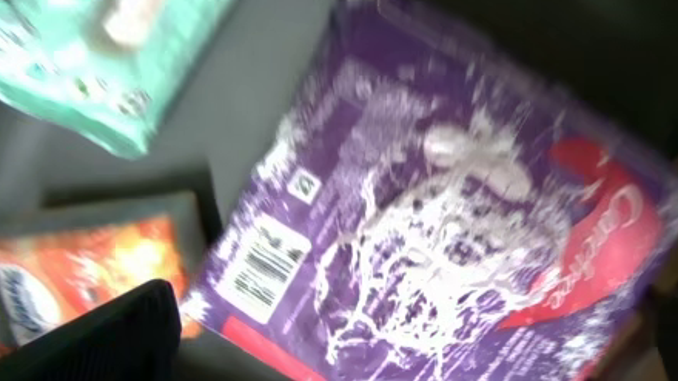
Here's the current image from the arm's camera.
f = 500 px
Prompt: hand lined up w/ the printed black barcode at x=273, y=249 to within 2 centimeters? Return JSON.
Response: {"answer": false}

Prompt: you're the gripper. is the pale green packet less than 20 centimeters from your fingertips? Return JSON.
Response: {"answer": true}

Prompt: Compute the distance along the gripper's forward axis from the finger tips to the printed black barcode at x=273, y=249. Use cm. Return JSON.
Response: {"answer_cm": 4.9}

